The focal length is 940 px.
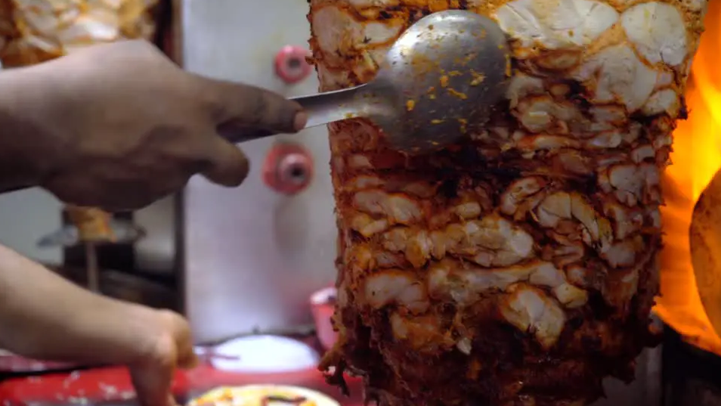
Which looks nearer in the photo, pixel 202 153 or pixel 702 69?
pixel 202 153

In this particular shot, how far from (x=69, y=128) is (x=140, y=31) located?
1568 millimetres

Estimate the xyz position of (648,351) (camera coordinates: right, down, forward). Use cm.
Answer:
(35, 18, 115)

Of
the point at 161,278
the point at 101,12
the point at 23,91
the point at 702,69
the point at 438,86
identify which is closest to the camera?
the point at 23,91

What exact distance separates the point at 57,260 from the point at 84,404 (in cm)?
132

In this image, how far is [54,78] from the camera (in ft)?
1.99

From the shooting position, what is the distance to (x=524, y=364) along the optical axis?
82 cm

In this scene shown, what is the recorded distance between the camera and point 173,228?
2411 millimetres

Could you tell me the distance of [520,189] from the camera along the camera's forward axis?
31.5 inches

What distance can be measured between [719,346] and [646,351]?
13cm

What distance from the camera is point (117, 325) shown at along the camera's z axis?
1.59m

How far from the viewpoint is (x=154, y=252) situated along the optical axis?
2.53m

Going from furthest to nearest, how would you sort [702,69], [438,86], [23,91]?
[702,69]
[438,86]
[23,91]

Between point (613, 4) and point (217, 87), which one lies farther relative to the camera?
point (613, 4)

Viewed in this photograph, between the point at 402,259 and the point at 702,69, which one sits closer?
the point at 402,259

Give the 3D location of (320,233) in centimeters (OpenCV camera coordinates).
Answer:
(-10, 7, 226)

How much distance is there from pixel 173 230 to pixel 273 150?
1.33 ft

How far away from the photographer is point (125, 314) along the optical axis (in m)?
1.63

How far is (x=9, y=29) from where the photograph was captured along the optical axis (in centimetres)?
200

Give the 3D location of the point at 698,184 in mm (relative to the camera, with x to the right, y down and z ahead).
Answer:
(376, -21, 1029)

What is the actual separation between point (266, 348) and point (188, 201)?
0.38 m

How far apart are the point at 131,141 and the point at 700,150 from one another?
67cm

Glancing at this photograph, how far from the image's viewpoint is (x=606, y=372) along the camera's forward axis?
2.85 feet
